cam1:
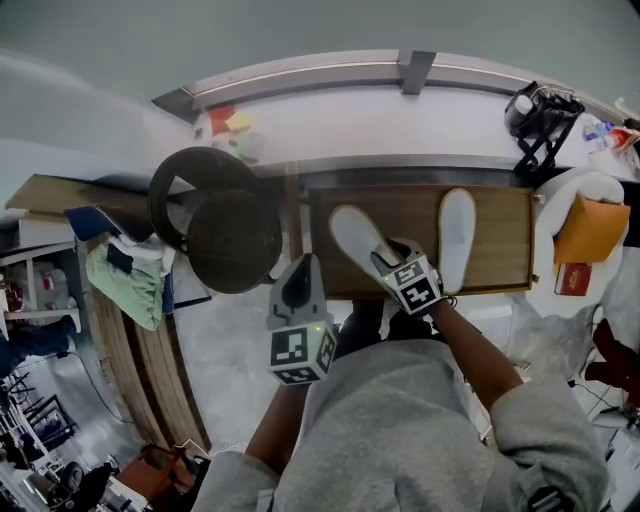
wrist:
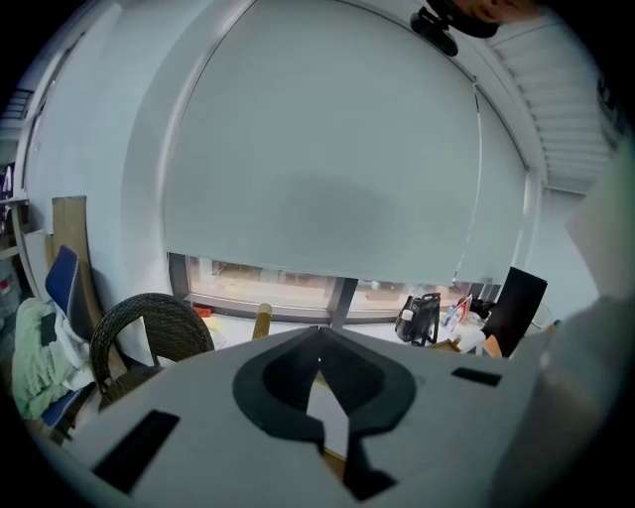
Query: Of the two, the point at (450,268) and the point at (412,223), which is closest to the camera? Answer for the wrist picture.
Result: point at (412,223)
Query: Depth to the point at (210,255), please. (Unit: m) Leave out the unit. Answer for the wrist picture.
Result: 0.556
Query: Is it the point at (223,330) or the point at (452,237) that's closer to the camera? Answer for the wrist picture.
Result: point at (223,330)
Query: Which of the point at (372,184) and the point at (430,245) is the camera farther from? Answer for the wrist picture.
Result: point at (430,245)
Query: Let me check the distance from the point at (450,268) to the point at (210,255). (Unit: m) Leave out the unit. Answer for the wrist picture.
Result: 1.391
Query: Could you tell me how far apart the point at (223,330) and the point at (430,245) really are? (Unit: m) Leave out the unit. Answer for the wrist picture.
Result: 1.196
